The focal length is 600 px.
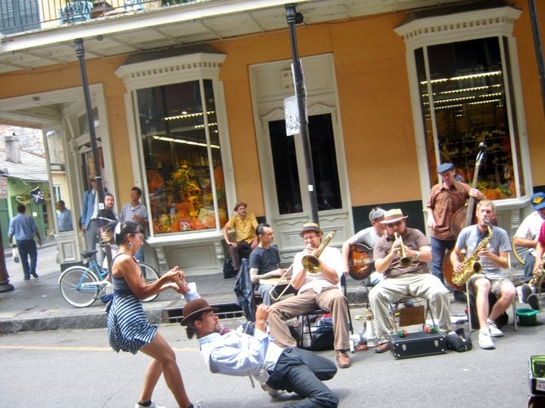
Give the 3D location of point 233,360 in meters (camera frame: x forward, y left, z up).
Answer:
(4.50, 0.29, -1.18)

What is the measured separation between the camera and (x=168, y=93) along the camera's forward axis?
1089 centimetres

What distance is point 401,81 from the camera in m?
10.4

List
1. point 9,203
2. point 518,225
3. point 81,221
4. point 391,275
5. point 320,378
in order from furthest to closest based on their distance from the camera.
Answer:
1. point 9,203
2. point 81,221
3. point 518,225
4. point 391,275
5. point 320,378

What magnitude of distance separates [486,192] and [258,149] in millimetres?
4041

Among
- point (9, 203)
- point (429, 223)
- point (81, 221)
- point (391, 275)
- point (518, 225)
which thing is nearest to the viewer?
point (391, 275)

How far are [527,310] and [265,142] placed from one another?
19.3 feet

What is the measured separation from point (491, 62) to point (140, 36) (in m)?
5.97

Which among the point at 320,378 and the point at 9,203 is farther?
the point at 9,203

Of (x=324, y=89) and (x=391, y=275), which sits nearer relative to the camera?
(x=391, y=275)

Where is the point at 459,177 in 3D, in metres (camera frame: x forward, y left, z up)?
(9.09, -2.86, 0.40)

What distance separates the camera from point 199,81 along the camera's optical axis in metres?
10.7

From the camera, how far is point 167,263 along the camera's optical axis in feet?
36.7

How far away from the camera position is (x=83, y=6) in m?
10.5

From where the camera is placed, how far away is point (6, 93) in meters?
11.8

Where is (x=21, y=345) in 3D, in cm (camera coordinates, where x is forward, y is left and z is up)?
(825, 347, -195)

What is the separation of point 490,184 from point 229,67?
5.03m

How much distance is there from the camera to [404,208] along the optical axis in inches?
411

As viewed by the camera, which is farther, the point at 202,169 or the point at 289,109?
the point at 202,169

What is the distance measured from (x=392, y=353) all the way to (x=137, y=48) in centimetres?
743

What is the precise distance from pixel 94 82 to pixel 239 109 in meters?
2.86

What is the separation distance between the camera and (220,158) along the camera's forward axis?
35.7 ft

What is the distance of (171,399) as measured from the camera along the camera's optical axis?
5441mm
